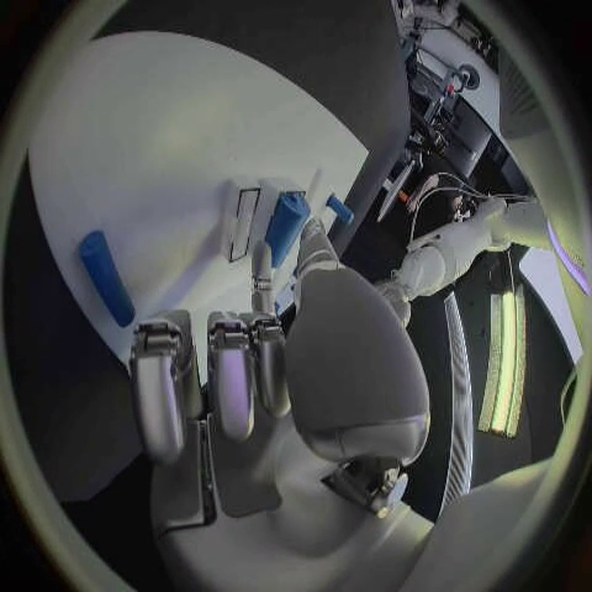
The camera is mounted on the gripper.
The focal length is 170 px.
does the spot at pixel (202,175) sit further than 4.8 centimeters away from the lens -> yes
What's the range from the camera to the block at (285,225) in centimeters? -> 13.2
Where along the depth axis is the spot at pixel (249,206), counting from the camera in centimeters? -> 11.4
